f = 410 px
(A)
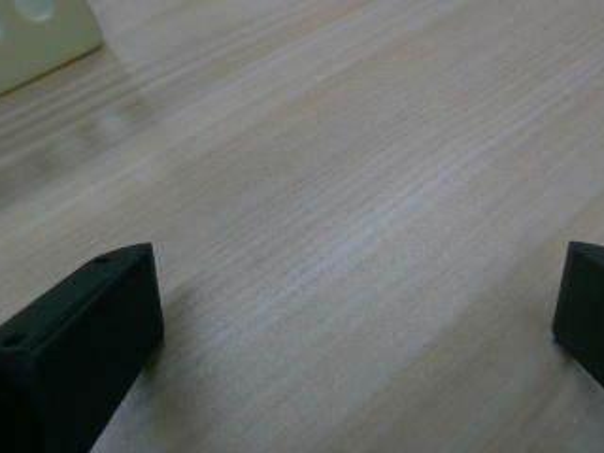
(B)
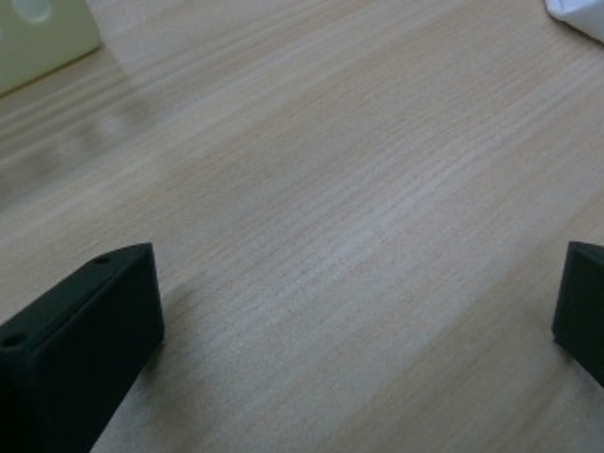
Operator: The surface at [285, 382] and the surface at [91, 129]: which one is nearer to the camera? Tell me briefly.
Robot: Closer: the surface at [285, 382]
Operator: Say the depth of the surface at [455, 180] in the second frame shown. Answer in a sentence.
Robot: The surface at [455, 180] in the second frame shown sits about 4.7 inches away.
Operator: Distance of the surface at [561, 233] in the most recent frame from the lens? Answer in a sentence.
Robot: The depth is 4.3 inches.
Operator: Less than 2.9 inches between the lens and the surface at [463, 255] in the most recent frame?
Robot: Nope
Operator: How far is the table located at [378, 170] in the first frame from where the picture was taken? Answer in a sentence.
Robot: The depth is 4.8 inches.
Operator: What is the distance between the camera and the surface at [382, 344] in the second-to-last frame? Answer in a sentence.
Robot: The depth is 3.8 inches.
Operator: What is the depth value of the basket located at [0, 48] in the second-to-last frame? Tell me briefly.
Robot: Maybe 5.1 inches.
